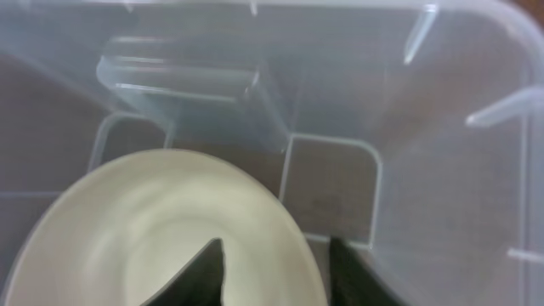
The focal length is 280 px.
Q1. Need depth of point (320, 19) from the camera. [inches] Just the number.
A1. 3.7

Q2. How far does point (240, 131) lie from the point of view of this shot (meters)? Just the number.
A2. 0.201

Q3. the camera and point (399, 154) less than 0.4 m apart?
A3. yes

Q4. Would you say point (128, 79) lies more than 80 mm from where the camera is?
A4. yes

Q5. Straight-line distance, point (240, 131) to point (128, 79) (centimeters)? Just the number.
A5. 7.9

